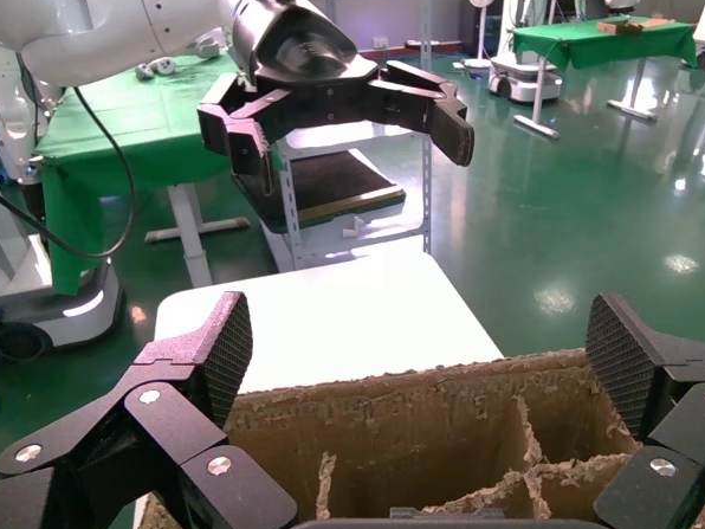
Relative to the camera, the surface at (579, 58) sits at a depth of 3.50 meters.
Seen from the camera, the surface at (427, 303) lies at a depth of 1.05 meters.
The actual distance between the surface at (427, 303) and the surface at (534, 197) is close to 2.35 meters.
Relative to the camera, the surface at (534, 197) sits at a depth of 3.13 meters.
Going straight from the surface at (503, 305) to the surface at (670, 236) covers 1.15 meters.
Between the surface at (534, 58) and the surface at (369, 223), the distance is 3.57 meters.
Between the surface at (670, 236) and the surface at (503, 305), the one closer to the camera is the surface at (503, 305).
